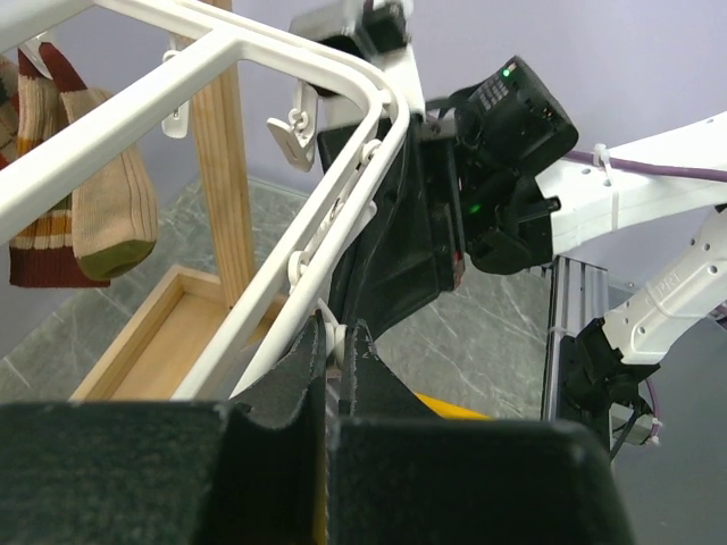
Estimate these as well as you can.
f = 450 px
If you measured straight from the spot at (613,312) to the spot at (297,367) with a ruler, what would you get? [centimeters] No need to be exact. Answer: 55
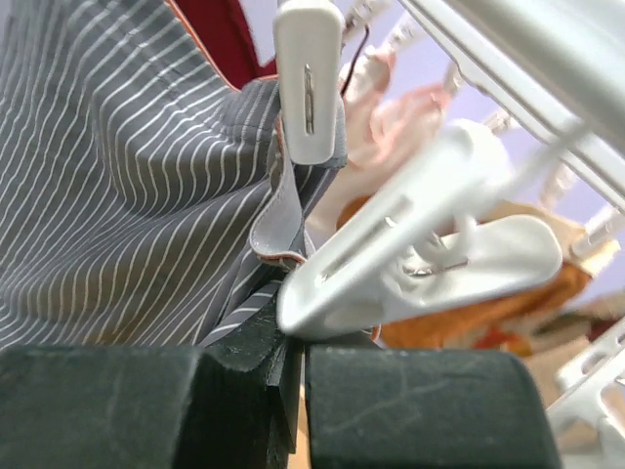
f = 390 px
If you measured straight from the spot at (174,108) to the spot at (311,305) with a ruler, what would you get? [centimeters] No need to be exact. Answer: 14
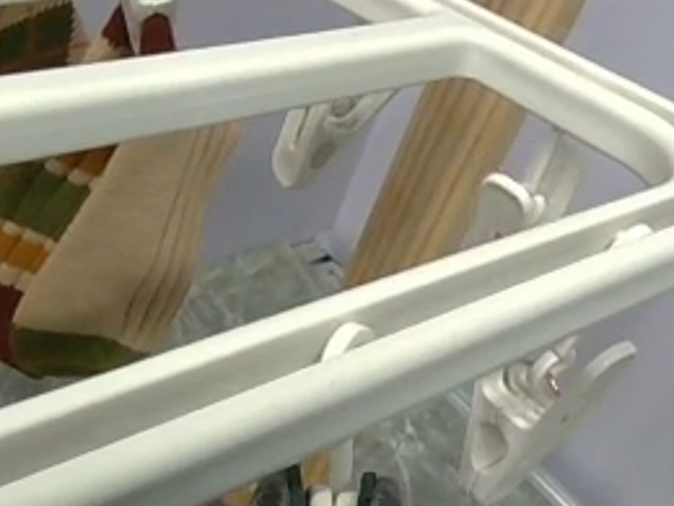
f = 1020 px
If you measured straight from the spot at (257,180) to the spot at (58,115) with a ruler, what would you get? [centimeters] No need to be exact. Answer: 73
